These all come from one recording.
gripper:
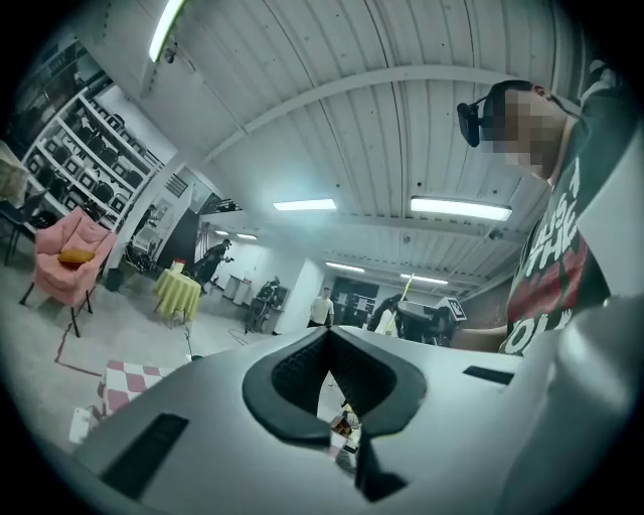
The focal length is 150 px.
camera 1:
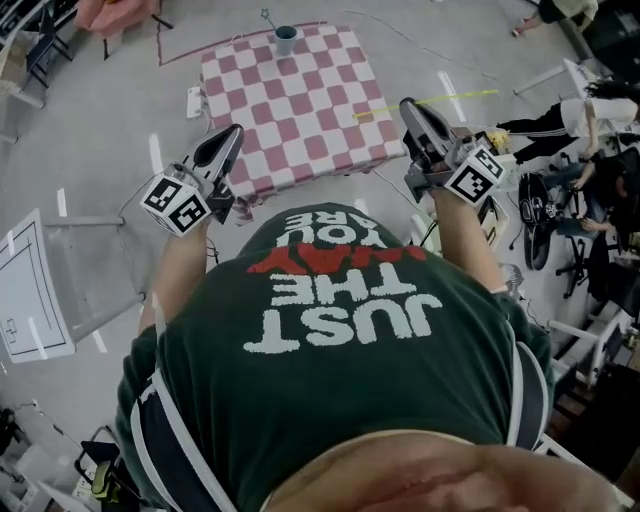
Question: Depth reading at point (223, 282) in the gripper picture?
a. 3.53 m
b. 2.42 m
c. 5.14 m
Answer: c

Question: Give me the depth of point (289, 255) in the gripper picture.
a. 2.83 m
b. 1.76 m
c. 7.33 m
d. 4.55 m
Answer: d

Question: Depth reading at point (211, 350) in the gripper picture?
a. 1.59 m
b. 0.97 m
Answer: a

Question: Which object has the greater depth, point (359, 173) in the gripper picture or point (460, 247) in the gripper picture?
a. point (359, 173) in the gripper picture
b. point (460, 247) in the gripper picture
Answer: b

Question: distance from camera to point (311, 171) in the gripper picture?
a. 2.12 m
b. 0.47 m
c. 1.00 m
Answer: a

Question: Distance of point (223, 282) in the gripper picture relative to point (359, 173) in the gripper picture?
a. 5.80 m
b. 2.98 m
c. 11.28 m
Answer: a

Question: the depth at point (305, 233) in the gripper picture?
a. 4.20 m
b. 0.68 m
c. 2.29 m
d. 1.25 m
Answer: a

